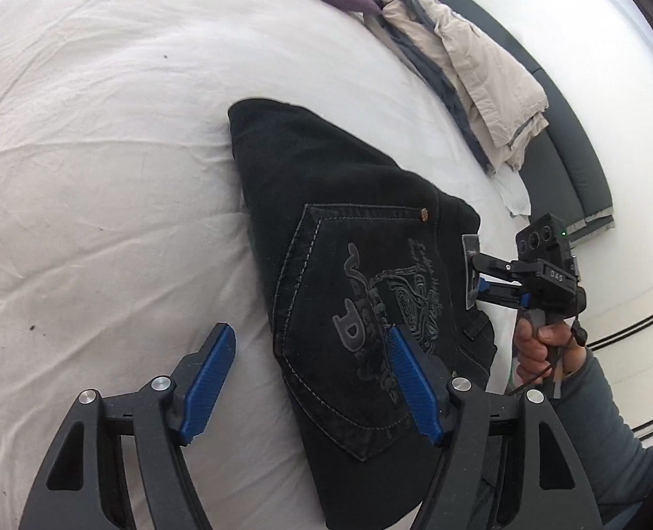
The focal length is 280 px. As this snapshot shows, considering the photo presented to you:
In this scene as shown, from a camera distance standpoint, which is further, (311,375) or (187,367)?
(311,375)

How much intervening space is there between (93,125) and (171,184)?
0.219 ft

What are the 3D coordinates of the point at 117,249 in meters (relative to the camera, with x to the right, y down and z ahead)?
(-0.094, -0.007, 0.099)

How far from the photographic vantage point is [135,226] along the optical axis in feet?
0.353

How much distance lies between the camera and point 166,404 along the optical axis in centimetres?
6.1

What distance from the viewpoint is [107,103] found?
10.7cm

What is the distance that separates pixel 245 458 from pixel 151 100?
21.7 cm

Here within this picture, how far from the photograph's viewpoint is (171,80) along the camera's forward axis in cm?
14.5

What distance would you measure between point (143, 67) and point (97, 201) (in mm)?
126

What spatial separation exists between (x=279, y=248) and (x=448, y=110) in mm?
1129

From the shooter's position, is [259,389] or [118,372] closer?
[118,372]

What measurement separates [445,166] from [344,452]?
1.766 ft

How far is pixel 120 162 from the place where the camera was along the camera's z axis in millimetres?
108

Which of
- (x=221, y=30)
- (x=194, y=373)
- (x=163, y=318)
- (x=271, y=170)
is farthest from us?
(x=221, y=30)

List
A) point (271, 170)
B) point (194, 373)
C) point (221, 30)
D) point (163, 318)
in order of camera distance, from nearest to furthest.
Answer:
1. point (194, 373)
2. point (163, 318)
3. point (271, 170)
4. point (221, 30)

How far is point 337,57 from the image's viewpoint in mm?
378

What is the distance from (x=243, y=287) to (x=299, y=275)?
32 mm

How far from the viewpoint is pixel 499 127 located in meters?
0.751

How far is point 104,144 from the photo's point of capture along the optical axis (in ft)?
0.338

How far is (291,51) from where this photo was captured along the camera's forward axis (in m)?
0.279

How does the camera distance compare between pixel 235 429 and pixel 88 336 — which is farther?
pixel 235 429

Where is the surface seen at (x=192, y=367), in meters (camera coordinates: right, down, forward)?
(-0.045, 0.035, 0.080)

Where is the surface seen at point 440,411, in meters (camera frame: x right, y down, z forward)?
(0.034, 0.043, 0.067)
